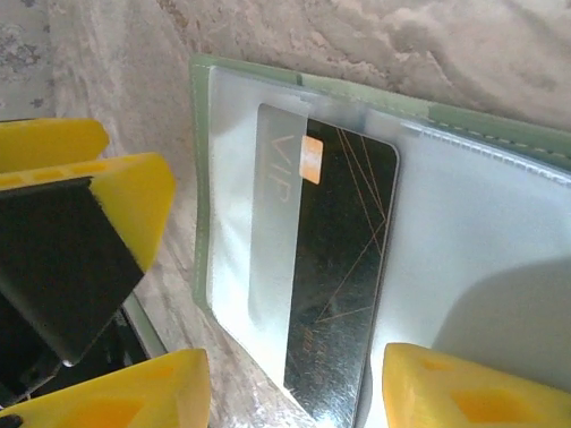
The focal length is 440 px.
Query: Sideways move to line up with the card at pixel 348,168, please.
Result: right: 1.2 centimeters
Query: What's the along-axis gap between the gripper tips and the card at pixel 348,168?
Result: 3.1 centimeters
